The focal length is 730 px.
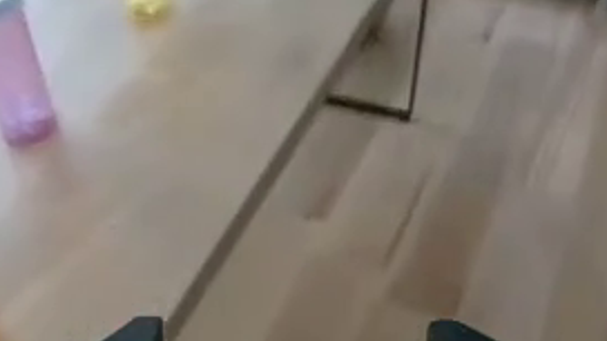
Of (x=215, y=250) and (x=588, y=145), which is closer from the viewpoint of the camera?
(x=215, y=250)

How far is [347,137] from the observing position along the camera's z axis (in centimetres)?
51.3

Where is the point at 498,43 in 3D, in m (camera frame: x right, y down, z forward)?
(0.153, -0.099, 0.594)

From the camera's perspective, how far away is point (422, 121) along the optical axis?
0.523 metres

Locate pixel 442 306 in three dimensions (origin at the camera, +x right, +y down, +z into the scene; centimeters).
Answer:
(7.6, 7.5, 40.0)

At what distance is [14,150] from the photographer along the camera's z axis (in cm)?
27.8

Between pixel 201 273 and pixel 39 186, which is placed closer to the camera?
pixel 201 273

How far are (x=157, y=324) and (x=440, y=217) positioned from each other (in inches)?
14.38

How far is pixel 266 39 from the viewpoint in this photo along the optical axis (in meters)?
0.332

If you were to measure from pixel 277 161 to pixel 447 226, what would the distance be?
0.652ft

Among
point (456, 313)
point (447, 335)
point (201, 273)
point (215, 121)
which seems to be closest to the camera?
point (447, 335)

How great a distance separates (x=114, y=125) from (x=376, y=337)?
184 millimetres

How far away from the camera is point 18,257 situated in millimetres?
234

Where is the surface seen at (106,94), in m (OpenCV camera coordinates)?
(-0.084, -0.032, 0.303)

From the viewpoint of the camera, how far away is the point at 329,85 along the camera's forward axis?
313 mm

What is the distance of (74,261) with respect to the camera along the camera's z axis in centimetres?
23.3

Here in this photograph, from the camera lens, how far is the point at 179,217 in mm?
247

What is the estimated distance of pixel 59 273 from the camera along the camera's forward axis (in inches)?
9.00

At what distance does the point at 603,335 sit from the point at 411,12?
338mm

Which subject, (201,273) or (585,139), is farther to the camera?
(585,139)

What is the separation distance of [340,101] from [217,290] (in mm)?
193

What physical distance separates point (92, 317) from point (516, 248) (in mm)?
287

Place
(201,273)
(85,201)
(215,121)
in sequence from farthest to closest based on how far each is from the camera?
(215,121)
(85,201)
(201,273)
